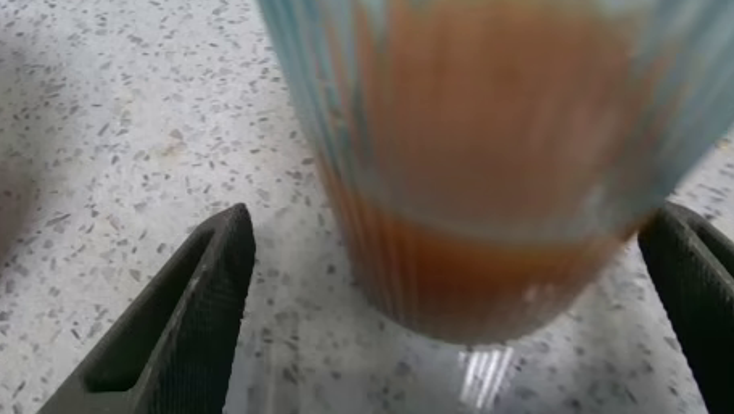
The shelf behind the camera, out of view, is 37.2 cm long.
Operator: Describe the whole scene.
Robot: A ribbed, bluish see-through cup holding brownish-orange liquid stands on a pale surface with grey speckles. Dark gripper fingers reach in from the lower left and the right, on either side of the cup. The view is close up and somewhat blurry, and the top of the cup is cut off.
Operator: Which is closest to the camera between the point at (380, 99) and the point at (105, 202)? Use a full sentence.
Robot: Looking at the point at (380, 99) and the point at (105, 202), what sits nearer the lens is the point at (380, 99).
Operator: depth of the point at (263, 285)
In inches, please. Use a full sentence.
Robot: In this image, the depth of the point at (263, 285) is roughly 5.7 inches.
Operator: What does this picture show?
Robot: A ribbed, see-through cup with a brownish-orange liquid in it stands on a speckled surface between two dark gripper fingers.
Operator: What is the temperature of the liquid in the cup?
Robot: I can't tell from the photo.
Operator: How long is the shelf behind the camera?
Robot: The shelf is 37.2 cm long.
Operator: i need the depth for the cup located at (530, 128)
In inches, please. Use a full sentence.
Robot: The camera's distance to the cup located at (530, 128) comes out to 2.5 inches.
